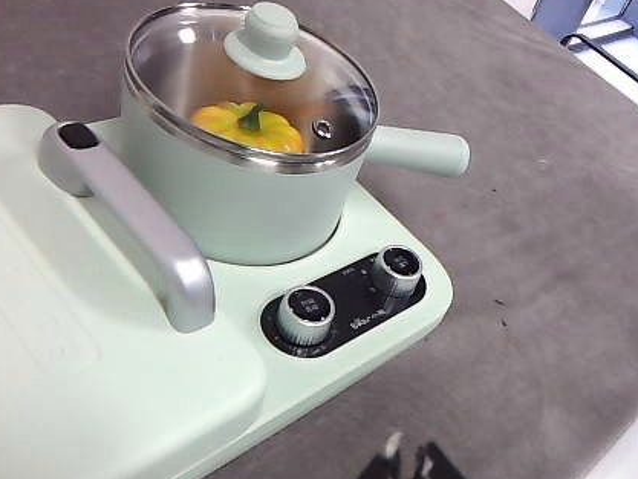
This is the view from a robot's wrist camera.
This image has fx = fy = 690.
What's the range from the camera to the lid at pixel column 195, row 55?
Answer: approx. 43.7 cm
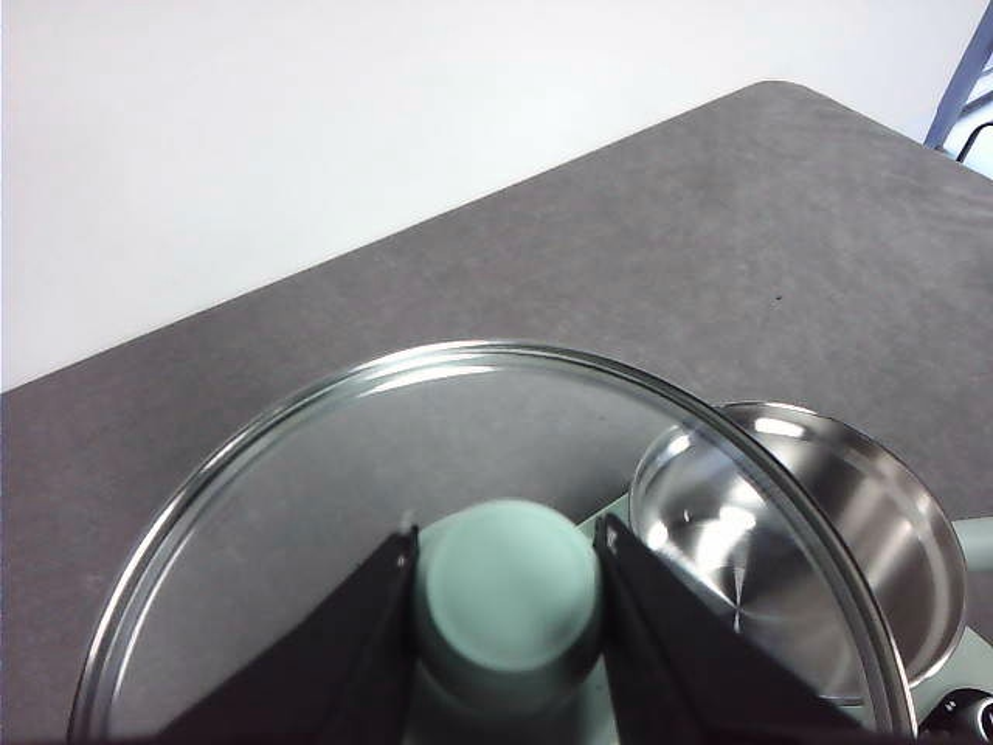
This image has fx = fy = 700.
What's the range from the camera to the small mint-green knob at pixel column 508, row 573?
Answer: approx. 10.6 cm
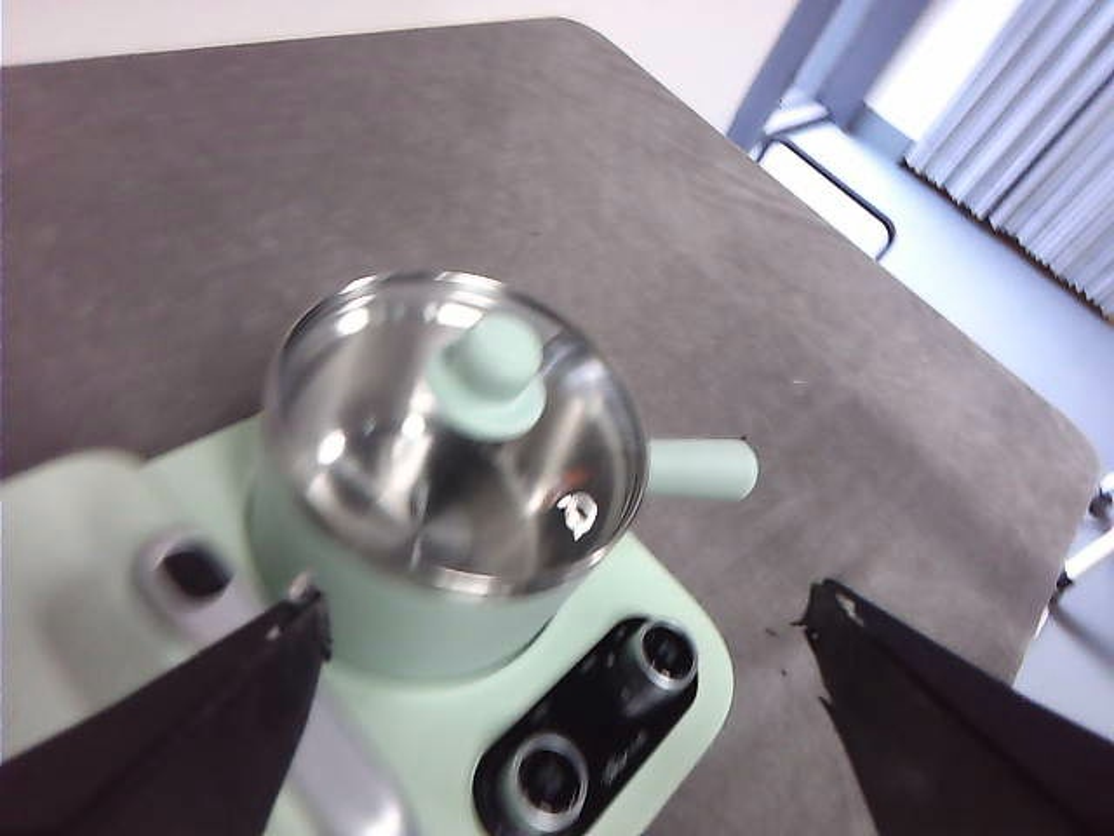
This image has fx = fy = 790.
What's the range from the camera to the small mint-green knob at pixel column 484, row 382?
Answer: approx. 29.6 cm
